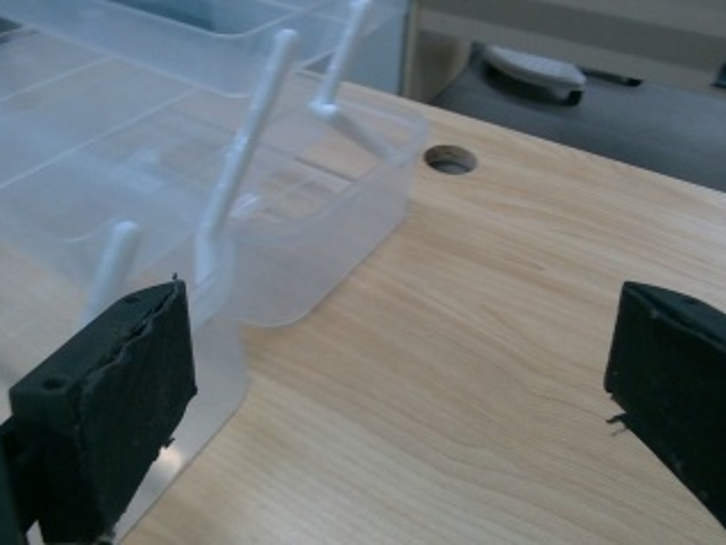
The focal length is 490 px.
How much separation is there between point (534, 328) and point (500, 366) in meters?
0.04

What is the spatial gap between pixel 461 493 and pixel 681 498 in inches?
4.31

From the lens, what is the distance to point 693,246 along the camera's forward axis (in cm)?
38.2

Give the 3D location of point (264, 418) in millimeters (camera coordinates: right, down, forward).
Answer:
(-53, 79, 265)

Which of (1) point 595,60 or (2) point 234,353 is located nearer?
(2) point 234,353

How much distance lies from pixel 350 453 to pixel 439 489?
0.155 feet

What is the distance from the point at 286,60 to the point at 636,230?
0.32 m

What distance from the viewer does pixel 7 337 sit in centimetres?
29.4

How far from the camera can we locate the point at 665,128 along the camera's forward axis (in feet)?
5.38

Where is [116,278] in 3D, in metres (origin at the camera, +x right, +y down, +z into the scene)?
(-0.087, 0.002, 0.173)

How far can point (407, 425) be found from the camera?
26.6 centimetres

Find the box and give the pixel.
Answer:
(103, 146)

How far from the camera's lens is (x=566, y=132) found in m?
1.59

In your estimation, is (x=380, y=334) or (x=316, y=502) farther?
(x=380, y=334)

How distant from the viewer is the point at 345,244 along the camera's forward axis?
321 mm

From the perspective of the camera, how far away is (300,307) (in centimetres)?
30.3

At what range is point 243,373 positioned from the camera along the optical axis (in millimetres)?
282

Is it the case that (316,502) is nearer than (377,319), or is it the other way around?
(316,502)
